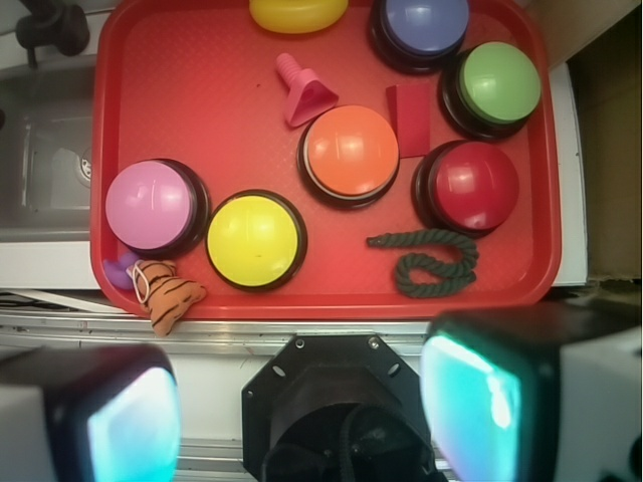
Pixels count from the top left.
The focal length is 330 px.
what's the real distance the surface at <233, 246> to the red tray at pixel <191, 110>

Approximately 13.5 cm.

What's the as-the-crow-flies distance from the surface at <203, 312> to the surface at <81, 79>?

About 24.6 cm apart.

Where in the image can you see the pink button?

<150, 203>

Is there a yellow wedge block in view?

no

